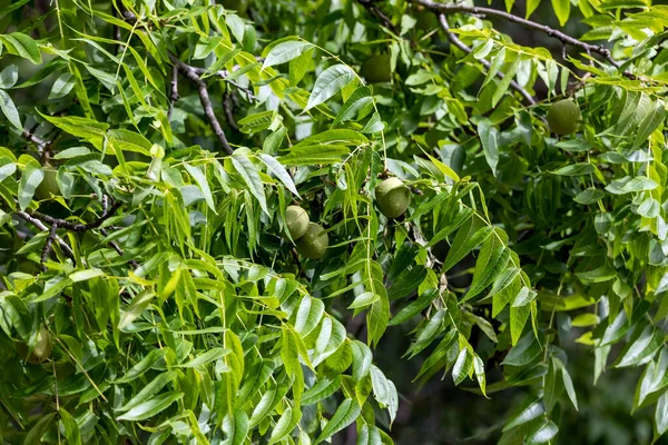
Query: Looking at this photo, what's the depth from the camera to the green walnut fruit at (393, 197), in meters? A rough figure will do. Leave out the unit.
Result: 1.6
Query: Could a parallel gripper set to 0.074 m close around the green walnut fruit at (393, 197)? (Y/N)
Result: Y.
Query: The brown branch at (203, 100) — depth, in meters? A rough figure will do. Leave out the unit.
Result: 1.9
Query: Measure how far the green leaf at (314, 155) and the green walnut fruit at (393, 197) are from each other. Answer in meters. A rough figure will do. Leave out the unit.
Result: 0.1
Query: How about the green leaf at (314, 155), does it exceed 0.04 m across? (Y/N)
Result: N.
